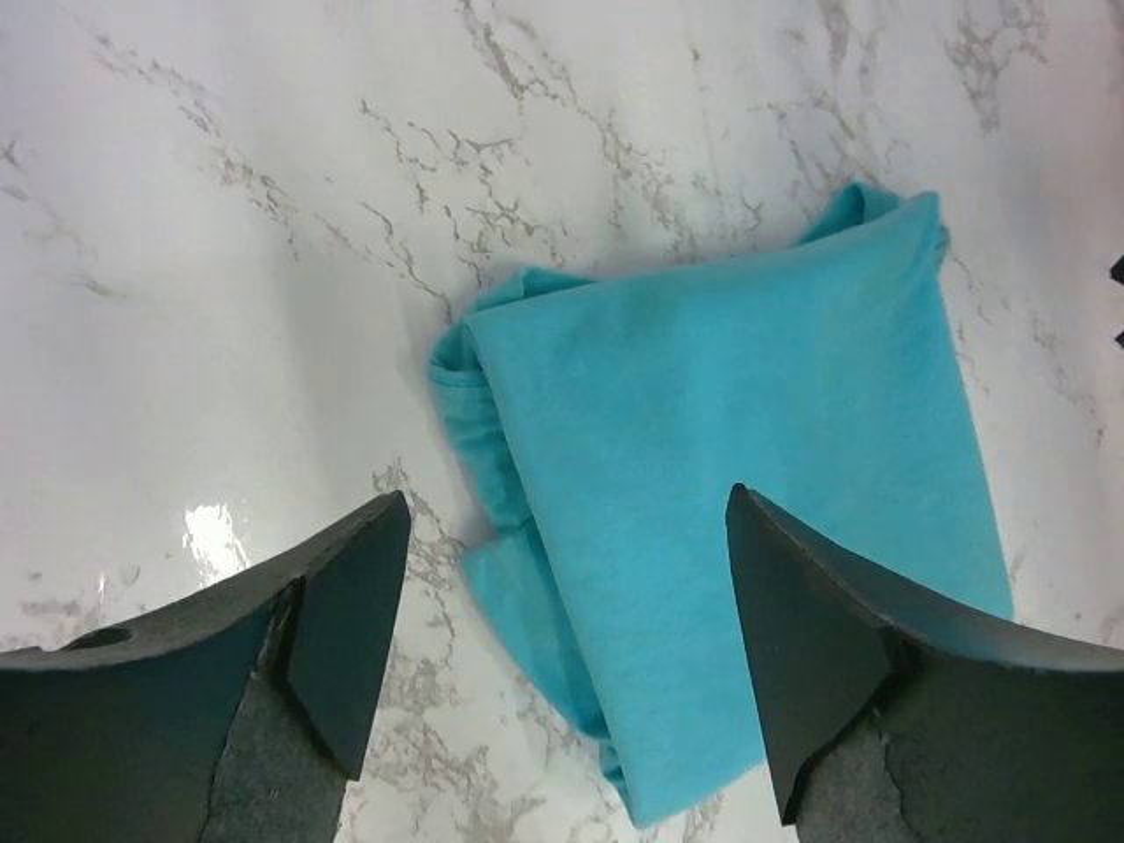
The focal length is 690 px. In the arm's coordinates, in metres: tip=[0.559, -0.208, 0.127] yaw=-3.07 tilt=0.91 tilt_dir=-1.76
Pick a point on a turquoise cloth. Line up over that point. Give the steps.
Turquoise cloth: at (610, 404)
Where the gripper would land: (478, 472)
Gap right in the image ≈ 0.043 m
Gap up in the image ≈ 0.024 m
Image right, in the arm's axes = (cos(yaw), sin(yaw)) = (cos(-3.07), sin(-3.07)) = (-0.997, -0.072)
Image up, in the arm's axes = (-sin(yaw), cos(yaw)) = (0.072, -0.997)
Move = gap right · image right + gap up · image up = 0.043 · (-0.997, -0.072) + 0.024 · (0.072, -0.997) = (-0.041, -0.027) m
Goal = tip + move = (0.559, -0.208) + (-0.041, -0.027) = (0.518, -0.235) m
Distance to move = √((-0.041)² + (-0.027)²) = 0.049 m
Lined up before moving (within 0.02 m)? 0.049 ≥ 0.02, so no
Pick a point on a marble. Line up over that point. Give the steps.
Marble: at (259, 194)
Where the gripper would land: (478, 472)
Gap right in the image ≈ -0.072 m
Gap up in the image ≈ 0.093 m
Image right, in the arm's axes = (cos(yaw), sin(yaw)) = (cos(-3.07), sin(-3.07)) = (-0.997, -0.072)
Image up, in the arm's axes = (-sin(yaw), cos(yaw)) = (0.072, -0.997)
Move = gap right · image right + gap up · image up = -0.072 · (-0.997, -0.072) + 0.093 · (0.072, -0.997) = (0.078, -0.088) m
Goal = tip + move = (0.559, -0.208) + (0.078, -0.088) = (0.637, -0.296) m
Distance to move = √(0.078² + (-0.088)²) = 0.118 m
Lined up before moving (within 0.02 m)? 0.118 ≥ 0.02, so no
